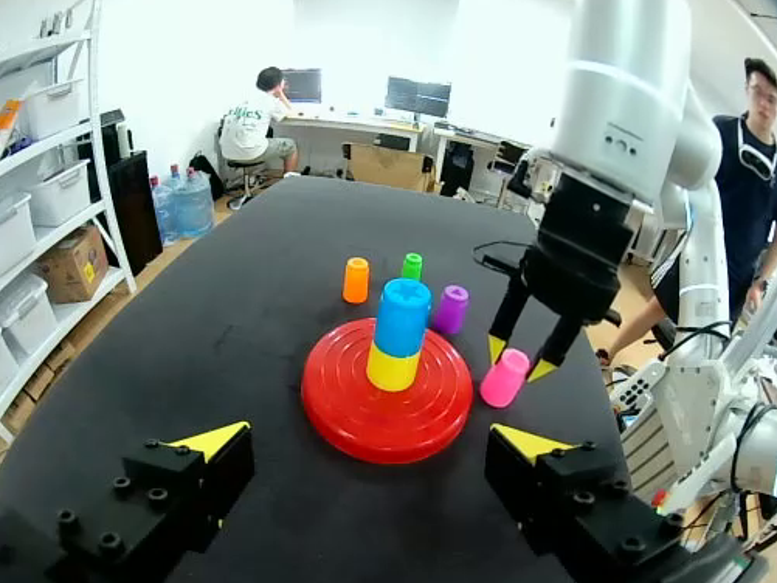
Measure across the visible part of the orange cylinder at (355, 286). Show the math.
Actual size ≈ 5.9 cm
Opposite edges: (355, 258), (355, 303)
Size in the image = 303 - 258 = 45 px
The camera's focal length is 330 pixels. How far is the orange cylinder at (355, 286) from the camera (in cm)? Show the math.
Depth = focal length * actual size / size in the image = 330 * 5.9 / 45 = 43.3 cm
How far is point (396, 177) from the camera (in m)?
1.533
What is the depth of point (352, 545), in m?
0.203
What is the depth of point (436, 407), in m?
0.290
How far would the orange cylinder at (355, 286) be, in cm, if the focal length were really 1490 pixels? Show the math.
Depth = focal length * actual size / size in the image = 1490 * 5.9 / 45 = 195.4 cm
